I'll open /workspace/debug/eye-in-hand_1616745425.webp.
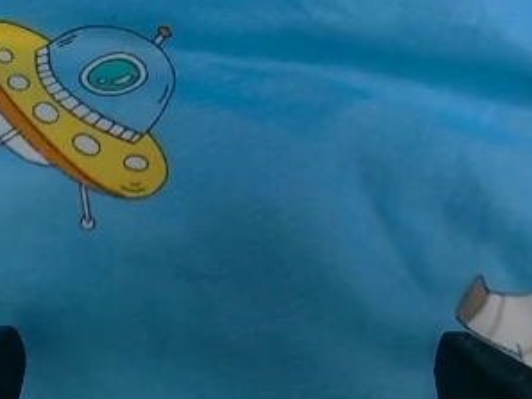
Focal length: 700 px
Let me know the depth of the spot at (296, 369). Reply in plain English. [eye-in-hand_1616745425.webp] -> The camera is separated from the spot at (296, 369) by 15.9 centimetres.
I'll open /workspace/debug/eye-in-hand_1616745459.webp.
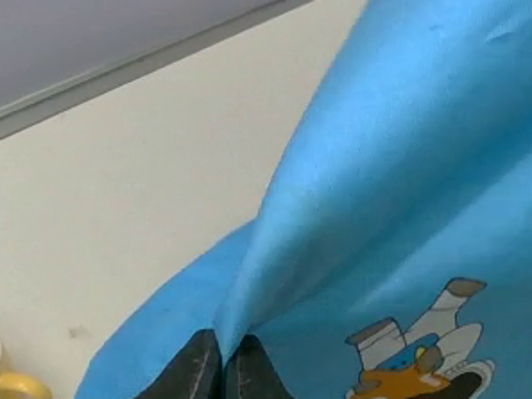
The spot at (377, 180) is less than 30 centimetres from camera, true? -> yes
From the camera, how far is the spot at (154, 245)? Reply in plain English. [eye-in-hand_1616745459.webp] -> In camera coordinates, the spot at (154, 245) has a depth of 69.2 centimetres.
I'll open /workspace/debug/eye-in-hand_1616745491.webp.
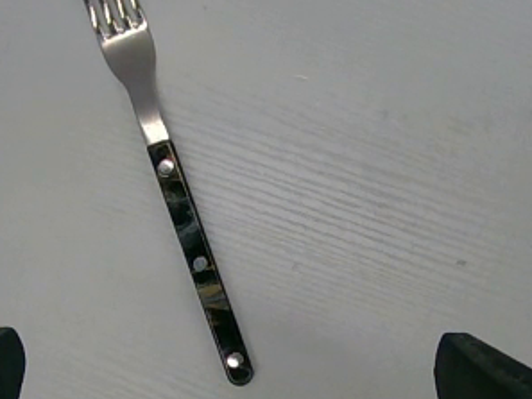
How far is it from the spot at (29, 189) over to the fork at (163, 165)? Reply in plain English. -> The direct distance between the spot at (29, 189) and the fork at (163, 165) works out to 6.7 centimetres.
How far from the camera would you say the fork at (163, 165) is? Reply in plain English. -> Along the camera's viewing axis, the fork at (163, 165) is 31.7 centimetres out.
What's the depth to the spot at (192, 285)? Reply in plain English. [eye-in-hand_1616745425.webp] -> In camera coordinates, the spot at (192, 285) has a depth of 15.8 centimetres.
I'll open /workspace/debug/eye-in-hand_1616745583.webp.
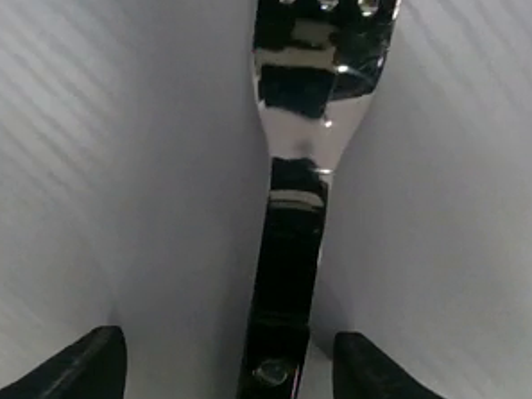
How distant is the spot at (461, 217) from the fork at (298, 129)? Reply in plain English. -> The real-world distance between the fork at (298, 129) and the spot at (461, 217) is approximately 3.7 centimetres.
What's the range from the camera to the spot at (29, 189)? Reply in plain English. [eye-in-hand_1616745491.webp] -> The spot at (29, 189) is at a depth of 32.9 centimetres.
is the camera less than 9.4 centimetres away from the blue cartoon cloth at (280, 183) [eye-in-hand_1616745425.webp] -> no
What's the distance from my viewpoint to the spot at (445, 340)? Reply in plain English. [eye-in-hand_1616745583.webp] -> The estimated depth of the spot at (445, 340) from the camera is 14.7 centimetres.
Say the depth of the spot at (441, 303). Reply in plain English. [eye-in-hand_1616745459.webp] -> Along the camera's viewing axis, the spot at (441, 303) is 16.6 centimetres out.
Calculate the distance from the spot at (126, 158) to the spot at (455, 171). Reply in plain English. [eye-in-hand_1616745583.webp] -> The Euclidean distance from the spot at (126, 158) to the spot at (455, 171) measures 6.2 centimetres.
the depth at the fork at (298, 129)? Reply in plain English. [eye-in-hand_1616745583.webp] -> Along the camera's viewing axis, the fork at (298, 129) is 12.9 centimetres out.
